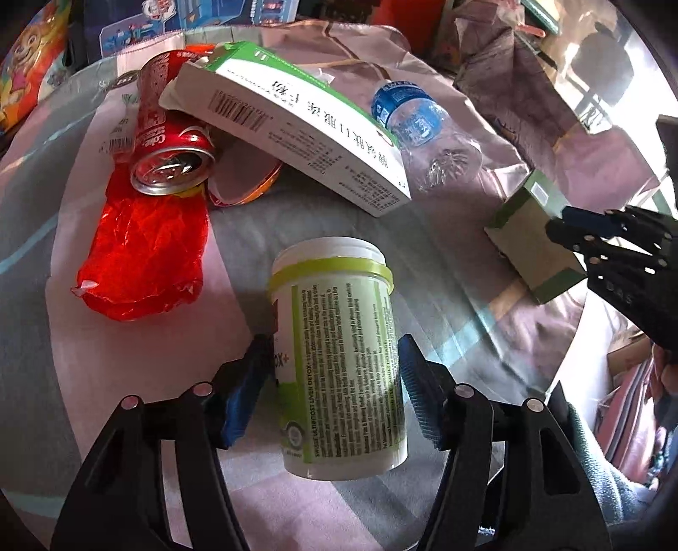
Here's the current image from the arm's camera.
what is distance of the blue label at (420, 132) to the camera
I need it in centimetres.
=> Approx. 19.4 cm
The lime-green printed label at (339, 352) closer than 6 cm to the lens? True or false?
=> False
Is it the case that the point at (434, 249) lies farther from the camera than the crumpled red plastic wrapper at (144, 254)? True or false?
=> True
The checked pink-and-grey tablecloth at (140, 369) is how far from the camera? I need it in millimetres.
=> Approx. 102 mm
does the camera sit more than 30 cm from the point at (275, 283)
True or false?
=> False
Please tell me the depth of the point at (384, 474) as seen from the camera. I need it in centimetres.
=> Approx. 10.3 cm
